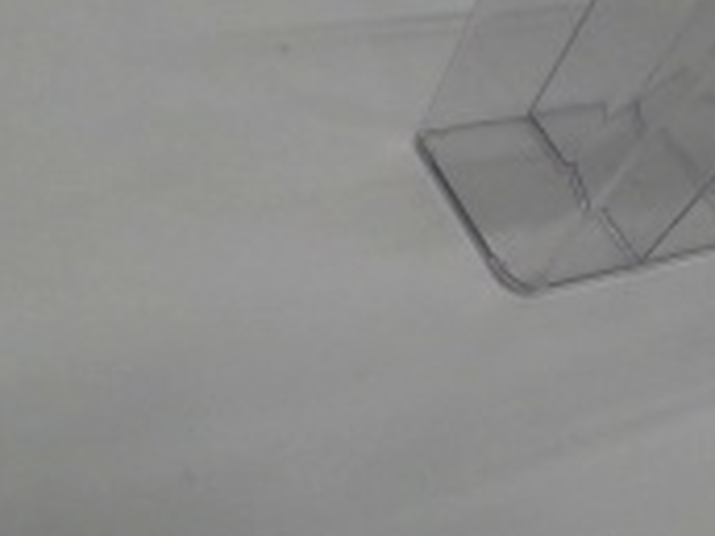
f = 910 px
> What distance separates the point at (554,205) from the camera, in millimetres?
213
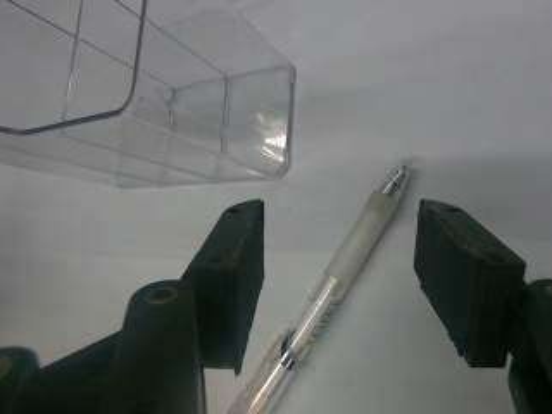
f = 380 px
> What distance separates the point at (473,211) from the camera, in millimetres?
131
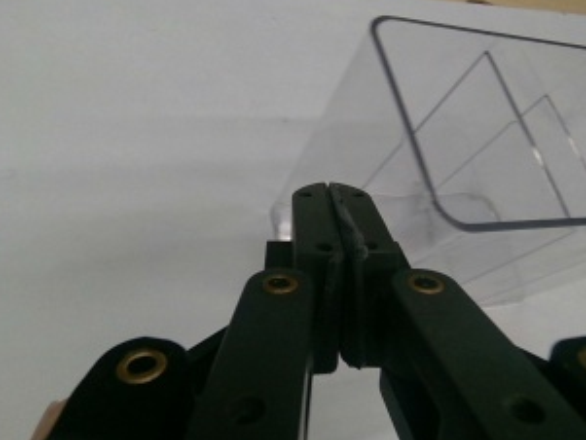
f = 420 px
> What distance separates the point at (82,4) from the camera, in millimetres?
211
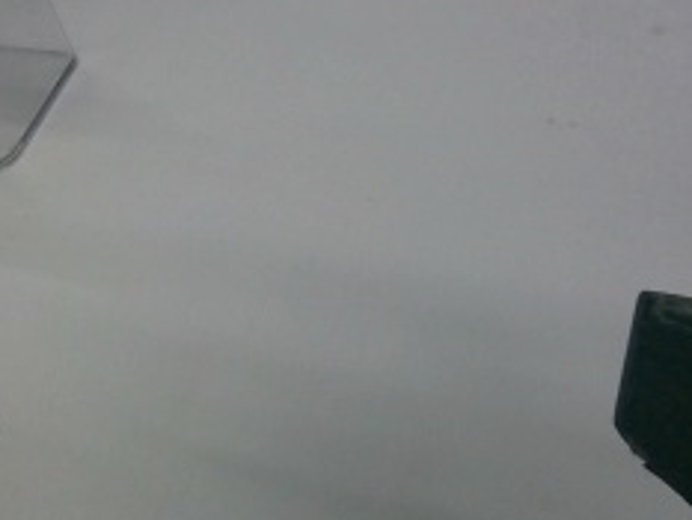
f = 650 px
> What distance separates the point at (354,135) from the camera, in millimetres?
204
